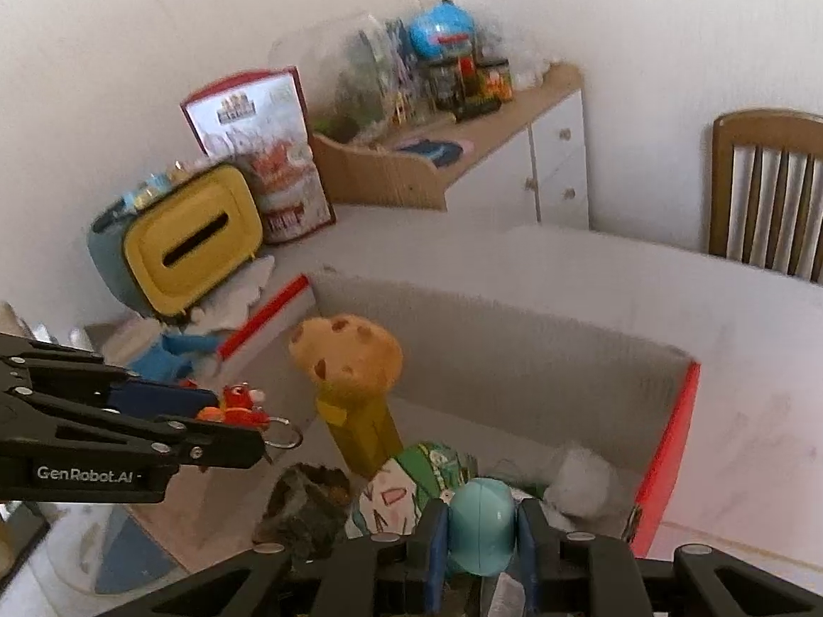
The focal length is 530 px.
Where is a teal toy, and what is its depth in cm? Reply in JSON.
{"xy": [484, 534], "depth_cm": 12.3}
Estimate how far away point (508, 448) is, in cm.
36.5
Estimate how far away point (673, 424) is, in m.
0.228
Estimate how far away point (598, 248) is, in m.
0.536
